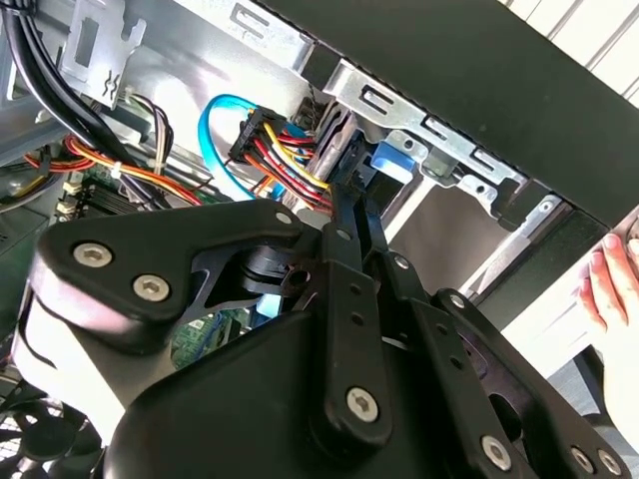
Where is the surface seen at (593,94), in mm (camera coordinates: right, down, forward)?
(88, -46, 125)

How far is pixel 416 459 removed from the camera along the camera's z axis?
6.7cm

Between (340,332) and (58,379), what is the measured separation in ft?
0.18

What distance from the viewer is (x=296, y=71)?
12.9cm

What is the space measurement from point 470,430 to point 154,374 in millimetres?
55

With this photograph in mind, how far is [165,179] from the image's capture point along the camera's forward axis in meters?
0.23

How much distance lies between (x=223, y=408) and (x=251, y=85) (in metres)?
0.27

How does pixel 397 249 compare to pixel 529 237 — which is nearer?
pixel 529 237

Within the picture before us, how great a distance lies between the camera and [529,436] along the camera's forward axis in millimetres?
86

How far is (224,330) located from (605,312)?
1.111 ft

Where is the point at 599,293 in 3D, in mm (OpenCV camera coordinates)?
(249, 50, 345)

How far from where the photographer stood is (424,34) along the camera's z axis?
0.388 ft

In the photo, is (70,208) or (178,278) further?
(70,208)

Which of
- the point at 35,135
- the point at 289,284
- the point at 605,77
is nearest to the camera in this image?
the point at 289,284

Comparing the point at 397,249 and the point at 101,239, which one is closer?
the point at 101,239

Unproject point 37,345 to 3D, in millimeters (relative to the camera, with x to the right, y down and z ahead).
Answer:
(-54, 21, 76)

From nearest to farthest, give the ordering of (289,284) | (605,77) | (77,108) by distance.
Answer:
(289,284), (77,108), (605,77)

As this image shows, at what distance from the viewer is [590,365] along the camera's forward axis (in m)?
0.79

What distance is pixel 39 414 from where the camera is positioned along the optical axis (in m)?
0.33

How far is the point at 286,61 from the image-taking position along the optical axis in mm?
127

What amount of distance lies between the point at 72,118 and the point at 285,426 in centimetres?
20.2

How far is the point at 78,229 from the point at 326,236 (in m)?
0.06

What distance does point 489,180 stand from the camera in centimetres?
15.5
